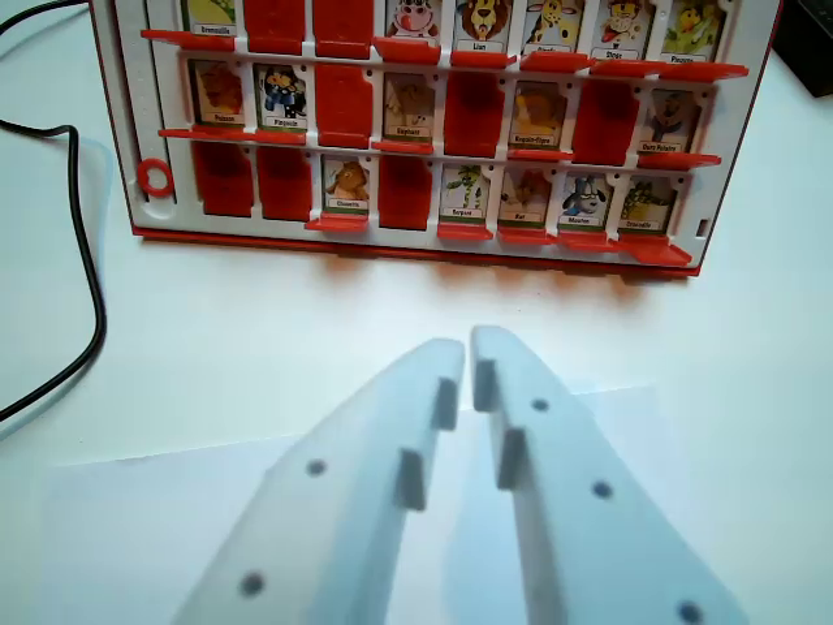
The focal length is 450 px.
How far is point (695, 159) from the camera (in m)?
0.201
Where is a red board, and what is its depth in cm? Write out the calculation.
Pixel: (284, 175)
Endpoints: (284, 149), (284, 219)
Size in pixels = 219 - 149 = 70 px
True size ≈ 3.6 cm
Depth = focal length · true size / size in pixels = 450 · 3.6 / 70 = 23.1 cm
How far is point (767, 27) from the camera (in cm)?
19.1
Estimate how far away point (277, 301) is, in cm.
24.3
